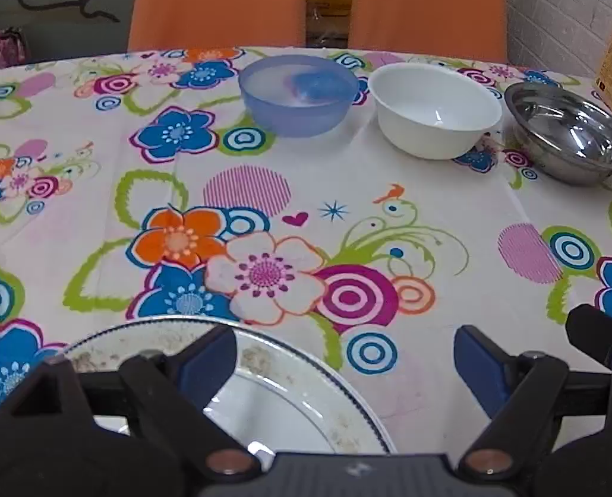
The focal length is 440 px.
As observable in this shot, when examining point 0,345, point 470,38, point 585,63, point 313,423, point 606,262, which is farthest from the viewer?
point 470,38

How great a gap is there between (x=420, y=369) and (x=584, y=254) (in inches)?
6.88

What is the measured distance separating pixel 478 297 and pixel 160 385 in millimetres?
226

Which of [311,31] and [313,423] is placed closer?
[313,423]

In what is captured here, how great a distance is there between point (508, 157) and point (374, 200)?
0.15m

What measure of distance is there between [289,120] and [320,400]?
22.0cm

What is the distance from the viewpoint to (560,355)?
0.767ft

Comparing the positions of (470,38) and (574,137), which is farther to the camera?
(470,38)

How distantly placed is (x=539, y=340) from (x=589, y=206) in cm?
16.8

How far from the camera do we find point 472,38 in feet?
2.88

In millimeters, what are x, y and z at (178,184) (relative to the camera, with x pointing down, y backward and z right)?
(-47, -322, -97)

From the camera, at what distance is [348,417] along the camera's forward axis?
0.18m

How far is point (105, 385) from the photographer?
3.62 inches

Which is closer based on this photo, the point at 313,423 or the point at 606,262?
the point at 313,423

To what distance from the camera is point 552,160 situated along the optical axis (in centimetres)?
33.1

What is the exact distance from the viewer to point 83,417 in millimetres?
71

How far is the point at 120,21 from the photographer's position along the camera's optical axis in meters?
1.29

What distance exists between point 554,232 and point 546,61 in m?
0.86

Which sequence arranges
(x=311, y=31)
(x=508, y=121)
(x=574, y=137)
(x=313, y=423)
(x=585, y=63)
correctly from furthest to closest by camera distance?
(x=311, y=31) → (x=585, y=63) → (x=508, y=121) → (x=574, y=137) → (x=313, y=423)

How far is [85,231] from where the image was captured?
0.931 feet

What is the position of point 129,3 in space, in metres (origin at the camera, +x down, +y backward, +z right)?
(-0.808, -1.251, -0.626)

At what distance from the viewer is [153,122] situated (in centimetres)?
37.1

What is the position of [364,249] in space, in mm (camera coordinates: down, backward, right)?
(0, -288, 38)
